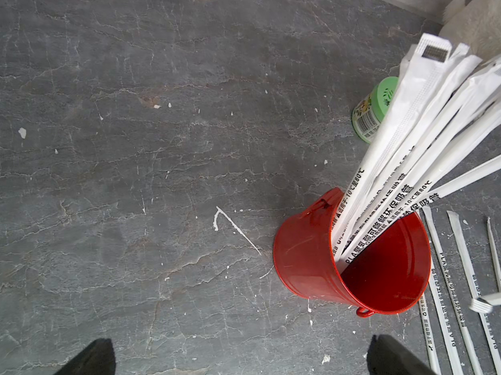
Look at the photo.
For the green-lidded jar at (374, 107) versus the red storage container at (312, 257) in the camera frame, the vertical direction is up.
Relative to the red storage container at (312, 257), the gripper is on the left.
the red storage container at (312, 257) is the destination; in depth from the camera, the green-lidded jar at (374, 107) goes closer
the way the green-lidded jar at (374, 107) has to move sideways to be horizontally centred in the shot: left.
